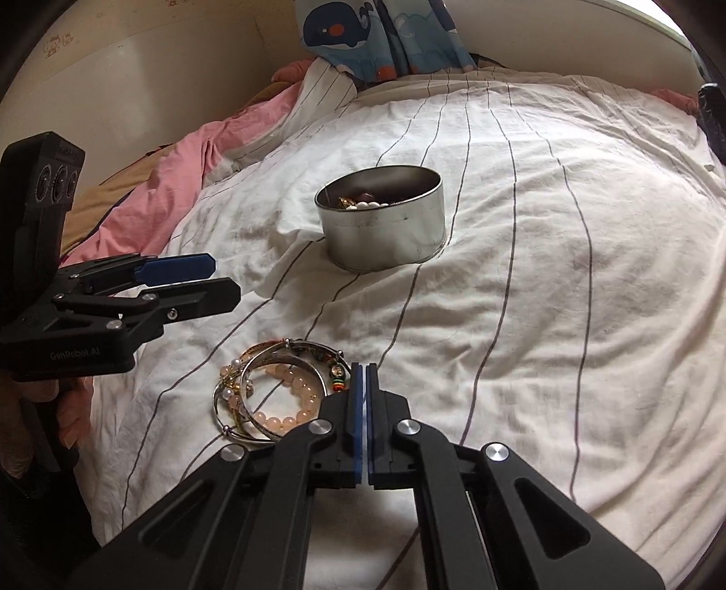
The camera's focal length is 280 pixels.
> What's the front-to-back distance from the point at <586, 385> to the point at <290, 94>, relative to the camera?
Approximately 18.2 in.
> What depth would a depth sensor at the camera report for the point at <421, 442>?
Approximately 2.8 in.
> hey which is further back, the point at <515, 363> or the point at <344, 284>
The point at <344, 284>.
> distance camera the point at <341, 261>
Approximately 8.1 in.
